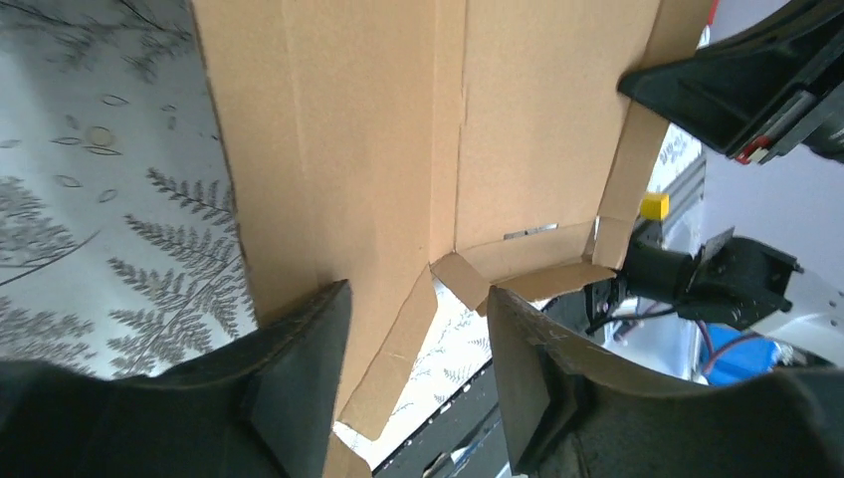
Range to the plain brown cardboard paper box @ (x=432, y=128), in cm?

About 23.0 cm.

sideways move needed to align with the plain brown cardboard paper box, in cm?

Right by 0.7 cm.

